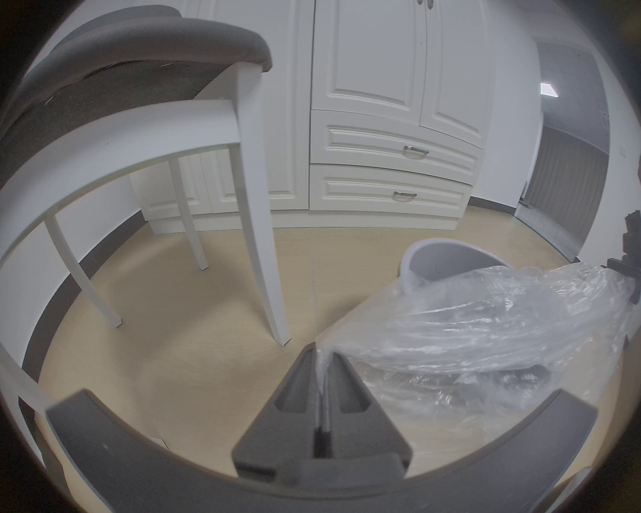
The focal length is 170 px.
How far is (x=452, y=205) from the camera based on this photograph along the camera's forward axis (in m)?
0.695

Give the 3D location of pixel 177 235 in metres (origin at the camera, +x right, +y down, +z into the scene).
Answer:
(-0.655, -0.102, 0.657)

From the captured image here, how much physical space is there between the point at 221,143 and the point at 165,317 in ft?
1.537

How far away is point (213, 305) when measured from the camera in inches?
15.51

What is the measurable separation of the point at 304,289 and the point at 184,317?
12.83 inches

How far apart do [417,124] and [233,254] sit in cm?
82.1

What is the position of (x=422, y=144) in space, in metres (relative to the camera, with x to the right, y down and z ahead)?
(0.391, -0.430, 0.523)

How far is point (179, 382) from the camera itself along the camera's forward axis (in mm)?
232

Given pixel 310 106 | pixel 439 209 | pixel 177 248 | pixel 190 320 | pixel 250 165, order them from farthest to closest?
1. pixel 439 209
2. pixel 177 248
3. pixel 310 106
4. pixel 190 320
5. pixel 250 165

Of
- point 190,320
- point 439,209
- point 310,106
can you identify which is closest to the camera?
point 190,320

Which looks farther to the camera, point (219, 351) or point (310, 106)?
point (310, 106)

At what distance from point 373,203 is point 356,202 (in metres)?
0.072

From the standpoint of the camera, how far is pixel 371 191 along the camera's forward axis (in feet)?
2.119

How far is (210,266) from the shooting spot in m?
0.509

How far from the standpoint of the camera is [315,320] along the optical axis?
1.255ft

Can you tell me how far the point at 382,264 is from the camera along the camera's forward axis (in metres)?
0.552

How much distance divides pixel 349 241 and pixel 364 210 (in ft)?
0.517

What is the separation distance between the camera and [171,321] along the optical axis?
33.6cm

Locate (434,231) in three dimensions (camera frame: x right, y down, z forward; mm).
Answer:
(583, -132, 771)

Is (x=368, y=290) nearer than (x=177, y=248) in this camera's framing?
Yes

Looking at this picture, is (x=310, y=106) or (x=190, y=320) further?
(x=310, y=106)

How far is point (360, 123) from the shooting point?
0.482 metres

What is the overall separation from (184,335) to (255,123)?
0.440 meters
